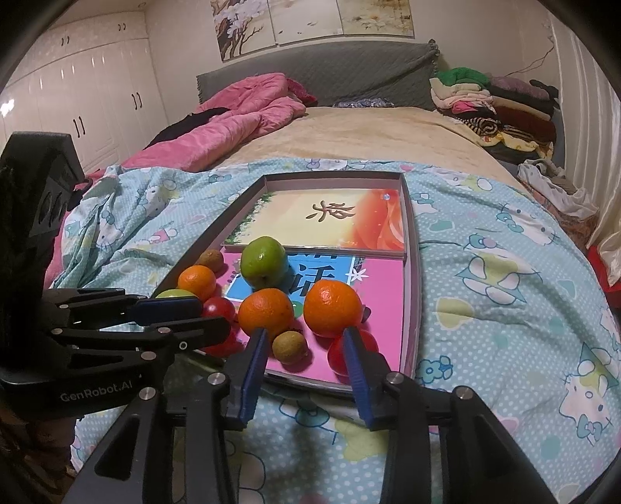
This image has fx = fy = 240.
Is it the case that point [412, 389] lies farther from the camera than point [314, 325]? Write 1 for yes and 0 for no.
0
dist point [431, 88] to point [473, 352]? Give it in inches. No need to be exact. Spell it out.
Seventy-eight inches.
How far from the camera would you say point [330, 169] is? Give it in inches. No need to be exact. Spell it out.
Sixteen inches.
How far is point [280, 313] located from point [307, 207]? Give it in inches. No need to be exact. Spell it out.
Seven inches.
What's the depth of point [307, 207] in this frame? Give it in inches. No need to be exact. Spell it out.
Twelve inches.
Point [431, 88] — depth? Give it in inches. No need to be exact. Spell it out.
Forty-eight inches.
